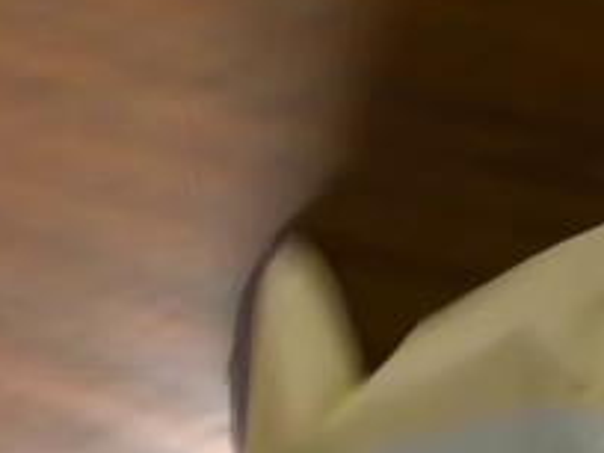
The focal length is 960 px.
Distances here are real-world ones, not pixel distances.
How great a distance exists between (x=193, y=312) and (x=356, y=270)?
21 mm

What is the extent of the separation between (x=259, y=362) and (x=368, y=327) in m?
0.014

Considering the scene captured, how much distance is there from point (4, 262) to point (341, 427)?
4.9 cm

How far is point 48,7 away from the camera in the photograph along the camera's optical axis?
4.65 inches

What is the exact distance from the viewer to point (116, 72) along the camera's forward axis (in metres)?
0.117

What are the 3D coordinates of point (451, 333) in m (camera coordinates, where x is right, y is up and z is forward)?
(0.017, -0.012, 0.106)

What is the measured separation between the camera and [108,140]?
119 mm

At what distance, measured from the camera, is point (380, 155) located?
0.112 m

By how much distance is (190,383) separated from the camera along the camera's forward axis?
0.121 meters

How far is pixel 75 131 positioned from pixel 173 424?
1.52 inches

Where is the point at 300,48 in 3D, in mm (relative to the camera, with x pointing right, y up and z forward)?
(0, 21, 113)

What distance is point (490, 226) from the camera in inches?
4.37

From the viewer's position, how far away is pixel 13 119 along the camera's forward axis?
0.397 feet

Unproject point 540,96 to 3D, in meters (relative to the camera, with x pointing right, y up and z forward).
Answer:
(0.027, 0.015, 0.108)

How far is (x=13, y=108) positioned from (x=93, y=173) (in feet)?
0.042

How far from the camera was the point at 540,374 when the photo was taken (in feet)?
0.330

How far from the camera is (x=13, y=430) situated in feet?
0.418

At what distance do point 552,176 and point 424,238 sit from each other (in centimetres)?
1.6
